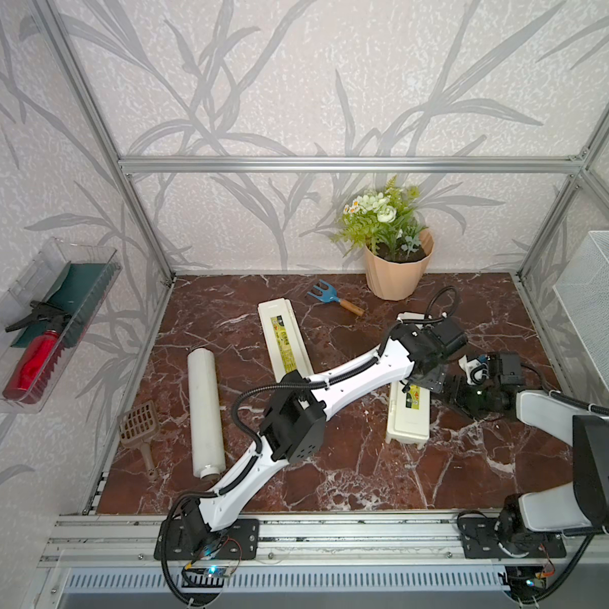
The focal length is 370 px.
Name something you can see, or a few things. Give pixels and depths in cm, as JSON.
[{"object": "left plastic wrap roll", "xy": [205, 410], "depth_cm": 88.3}, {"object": "potted green plant", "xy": [398, 257], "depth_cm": 111.1}]
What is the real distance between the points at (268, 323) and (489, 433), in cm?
61.2
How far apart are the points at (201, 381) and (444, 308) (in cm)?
72.5
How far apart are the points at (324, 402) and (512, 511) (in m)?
0.425
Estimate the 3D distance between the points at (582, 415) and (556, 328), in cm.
72.2
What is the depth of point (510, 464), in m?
0.849
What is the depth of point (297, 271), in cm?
126.3
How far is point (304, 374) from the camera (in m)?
0.898
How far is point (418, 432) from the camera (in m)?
0.812
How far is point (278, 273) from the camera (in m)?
1.248
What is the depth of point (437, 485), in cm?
82.1
